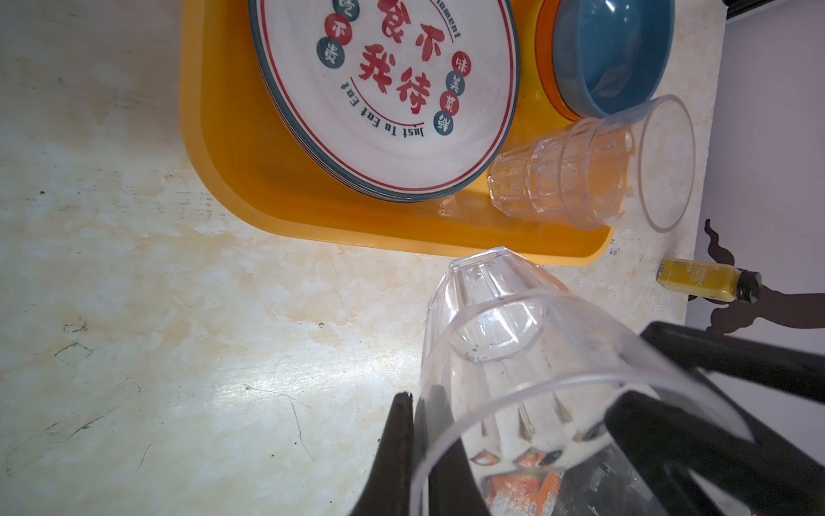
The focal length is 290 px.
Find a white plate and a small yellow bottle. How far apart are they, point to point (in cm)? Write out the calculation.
White plate: at (391, 78), depth ≈ 21.5 cm
Small yellow bottle: at (717, 282), depth ≈ 41.9 cm
Gap across the image ≈ 48.8 cm
Depth gap = 41.9 - 21.5 = 20.4 cm
Distance = √(gap across the image² + depth gap²) = √(48.8² + 20.4²) = 52.9 cm
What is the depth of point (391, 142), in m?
0.219
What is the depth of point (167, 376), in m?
0.195
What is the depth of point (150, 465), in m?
0.195
